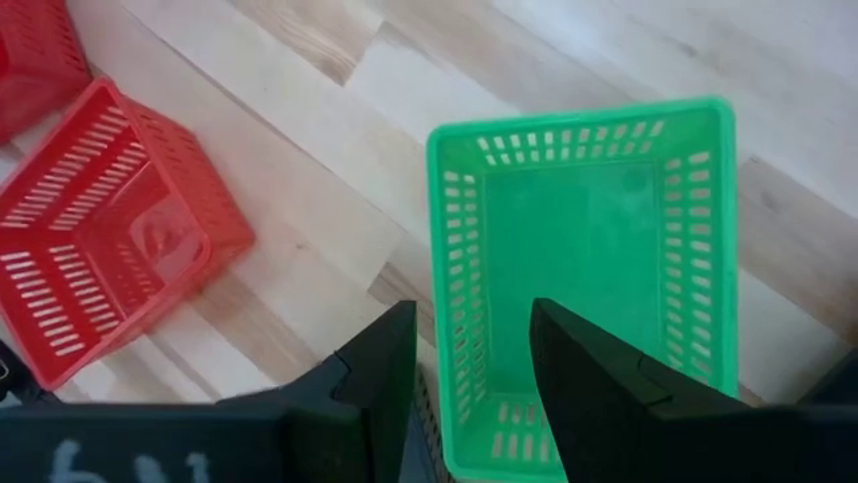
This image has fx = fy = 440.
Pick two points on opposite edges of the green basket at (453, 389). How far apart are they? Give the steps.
True size ≈ 11.1 cm
Opposite edges: (434, 301), (737, 284)
Size in pixels = √((737 − 434)² + (301 − 284)²) = 303 px
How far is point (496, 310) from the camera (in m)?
0.24
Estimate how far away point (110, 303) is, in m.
0.30
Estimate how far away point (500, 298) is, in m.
0.23
